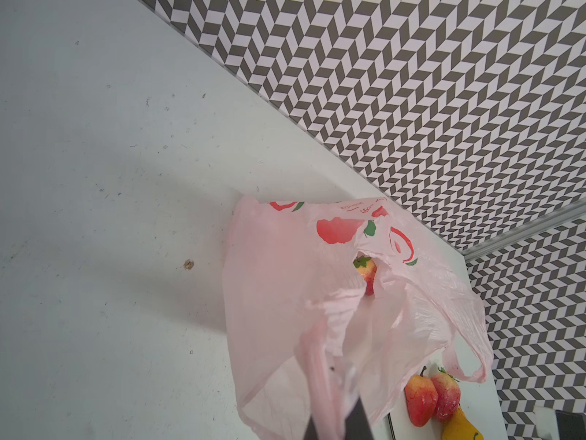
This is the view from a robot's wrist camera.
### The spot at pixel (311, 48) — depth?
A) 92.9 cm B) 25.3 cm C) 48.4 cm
C) 48.4 cm

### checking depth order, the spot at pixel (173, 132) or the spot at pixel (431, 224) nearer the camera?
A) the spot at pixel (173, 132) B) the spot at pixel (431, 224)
A) the spot at pixel (173, 132)

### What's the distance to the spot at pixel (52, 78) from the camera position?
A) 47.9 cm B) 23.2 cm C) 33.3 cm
C) 33.3 cm

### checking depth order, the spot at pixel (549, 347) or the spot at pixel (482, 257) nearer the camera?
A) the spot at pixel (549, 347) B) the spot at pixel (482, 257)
A) the spot at pixel (549, 347)

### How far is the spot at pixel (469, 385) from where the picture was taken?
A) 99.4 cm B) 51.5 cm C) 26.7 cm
B) 51.5 cm

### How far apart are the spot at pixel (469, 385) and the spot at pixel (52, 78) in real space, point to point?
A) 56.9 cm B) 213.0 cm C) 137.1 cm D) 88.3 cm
D) 88.3 cm

